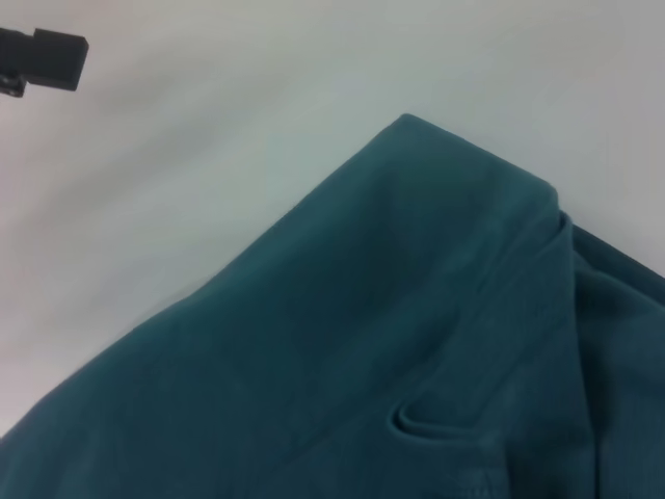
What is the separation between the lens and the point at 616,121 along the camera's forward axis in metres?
0.312

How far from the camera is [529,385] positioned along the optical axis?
0.785ft

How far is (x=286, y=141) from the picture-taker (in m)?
0.334

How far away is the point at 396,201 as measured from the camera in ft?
0.953

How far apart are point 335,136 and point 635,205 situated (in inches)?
5.82

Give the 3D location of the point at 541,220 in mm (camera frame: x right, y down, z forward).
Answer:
(89, -14, 276)

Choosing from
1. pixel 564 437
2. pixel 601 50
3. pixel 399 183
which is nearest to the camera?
pixel 564 437

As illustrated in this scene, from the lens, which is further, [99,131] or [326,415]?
[99,131]

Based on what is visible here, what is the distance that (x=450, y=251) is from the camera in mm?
273

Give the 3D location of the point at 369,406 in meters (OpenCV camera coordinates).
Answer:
(0.012, 0.060, 0.244)

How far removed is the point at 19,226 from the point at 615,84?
0.314 metres

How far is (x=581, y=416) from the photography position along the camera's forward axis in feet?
0.763

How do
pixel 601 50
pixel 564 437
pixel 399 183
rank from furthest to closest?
pixel 601 50, pixel 399 183, pixel 564 437

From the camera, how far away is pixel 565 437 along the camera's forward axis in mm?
230

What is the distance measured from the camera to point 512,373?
0.243 m

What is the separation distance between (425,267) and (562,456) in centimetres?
9.1

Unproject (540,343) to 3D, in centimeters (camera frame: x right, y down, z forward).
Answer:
(7.9, 3.6, 24.8)

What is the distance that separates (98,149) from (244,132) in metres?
0.082

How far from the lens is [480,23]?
362mm

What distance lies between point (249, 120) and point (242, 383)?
0.157 m

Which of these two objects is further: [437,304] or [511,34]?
[511,34]

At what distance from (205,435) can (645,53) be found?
0.948 ft

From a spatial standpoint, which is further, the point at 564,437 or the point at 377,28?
the point at 377,28
